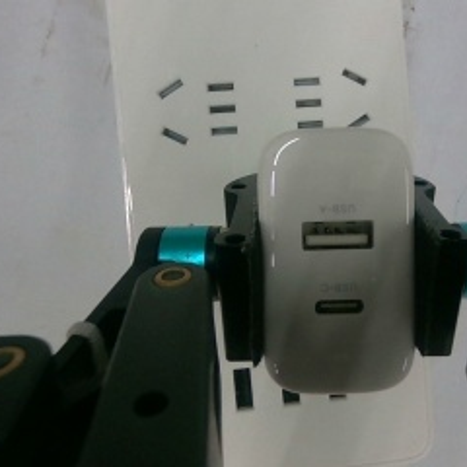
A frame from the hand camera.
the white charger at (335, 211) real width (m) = 0.031
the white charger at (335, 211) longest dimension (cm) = 5.8
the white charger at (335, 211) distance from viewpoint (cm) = 8.9
